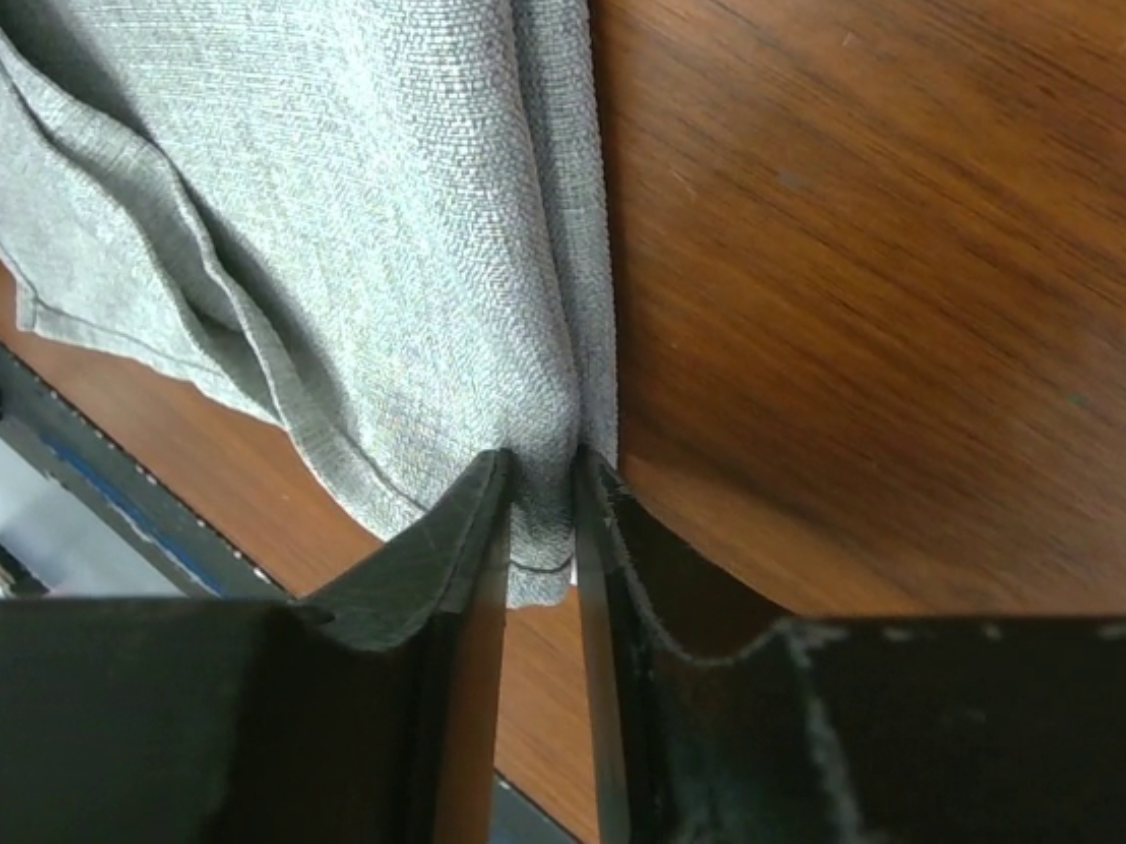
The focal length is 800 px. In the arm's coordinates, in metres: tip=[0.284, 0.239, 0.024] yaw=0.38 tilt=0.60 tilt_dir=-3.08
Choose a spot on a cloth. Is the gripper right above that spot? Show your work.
Cloth: at (261, 121)
Going straight down, the gripper lands at: (539, 464)
Error right in the picture ≈ -0.071 m
Error up in the picture ≈ 0.047 m
Picture right, in the arm's axes = (cos(yaw), sin(yaw)) = (cos(0.38), sin(0.38)) = (0.929, 0.371)
Picture up, in the arm's axes = (-sin(yaw), cos(yaw)) = (-0.371, 0.929)
Move = error right × picture right + error up × picture up = -0.071 × (0.929, 0.371) + 0.047 × (-0.371, 0.929) = (-0.083, 0.017) m
New position = tip + move = (0.284, 0.239) + (-0.083, 0.017) = (0.201, 0.256) m
Length of the move = √((-0.083)² + 0.017²) = 0.085 m
Lined up (within 0.02 m)? 0.085 ≥ 0.02, so no
